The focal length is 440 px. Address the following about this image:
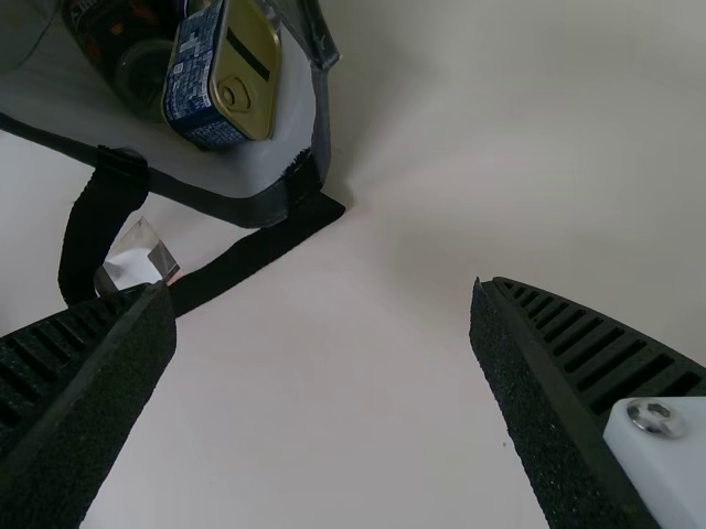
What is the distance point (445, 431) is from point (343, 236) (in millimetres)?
115

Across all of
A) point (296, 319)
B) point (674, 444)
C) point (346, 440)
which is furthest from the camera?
point (296, 319)

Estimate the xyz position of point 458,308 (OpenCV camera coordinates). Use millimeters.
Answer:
(51, 21, 210)

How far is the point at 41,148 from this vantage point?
0.400 m

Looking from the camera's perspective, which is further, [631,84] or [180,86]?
[180,86]

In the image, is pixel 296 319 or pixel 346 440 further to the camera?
pixel 296 319

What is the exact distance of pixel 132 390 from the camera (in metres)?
0.092

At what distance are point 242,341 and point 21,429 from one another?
187mm

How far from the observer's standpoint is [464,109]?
0.244m

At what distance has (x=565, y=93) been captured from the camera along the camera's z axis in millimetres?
225

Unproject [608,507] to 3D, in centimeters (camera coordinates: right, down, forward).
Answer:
(3.3, 3.1, 5.5)

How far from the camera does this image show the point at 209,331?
261 mm

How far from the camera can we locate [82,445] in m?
0.072

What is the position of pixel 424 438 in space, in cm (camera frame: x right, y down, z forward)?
(3.2, 7.9, 19.6)

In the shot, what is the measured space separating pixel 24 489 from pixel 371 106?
254 millimetres

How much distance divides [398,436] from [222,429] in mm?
100

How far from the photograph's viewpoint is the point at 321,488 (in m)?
0.206

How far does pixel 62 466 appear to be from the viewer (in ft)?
0.221

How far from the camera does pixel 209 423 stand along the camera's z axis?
9.46 inches

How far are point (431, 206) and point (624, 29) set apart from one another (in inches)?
5.37

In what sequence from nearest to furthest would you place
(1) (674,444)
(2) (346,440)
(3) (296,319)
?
(1) (674,444) → (2) (346,440) → (3) (296,319)

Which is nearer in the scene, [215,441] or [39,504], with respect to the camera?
[39,504]

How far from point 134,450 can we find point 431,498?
6.95 inches
